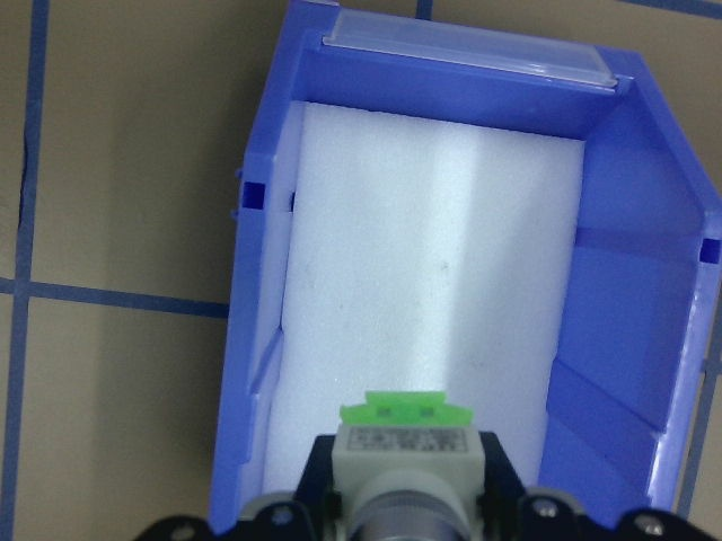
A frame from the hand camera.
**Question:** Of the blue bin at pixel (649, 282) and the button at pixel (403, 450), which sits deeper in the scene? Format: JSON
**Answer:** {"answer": "blue bin"}

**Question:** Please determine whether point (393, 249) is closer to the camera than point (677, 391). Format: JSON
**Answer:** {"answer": false}

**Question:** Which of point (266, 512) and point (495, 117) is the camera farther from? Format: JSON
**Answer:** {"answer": "point (495, 117)"}

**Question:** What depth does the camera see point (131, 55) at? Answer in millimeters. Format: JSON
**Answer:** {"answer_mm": 325}

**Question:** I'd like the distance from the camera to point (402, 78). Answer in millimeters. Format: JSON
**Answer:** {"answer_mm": 293}

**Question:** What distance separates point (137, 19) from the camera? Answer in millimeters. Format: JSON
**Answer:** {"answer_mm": 323}

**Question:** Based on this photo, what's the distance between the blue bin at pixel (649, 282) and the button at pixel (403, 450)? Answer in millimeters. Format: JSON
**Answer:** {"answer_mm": 196}

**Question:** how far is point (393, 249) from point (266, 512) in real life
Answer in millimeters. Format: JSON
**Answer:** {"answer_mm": 245}

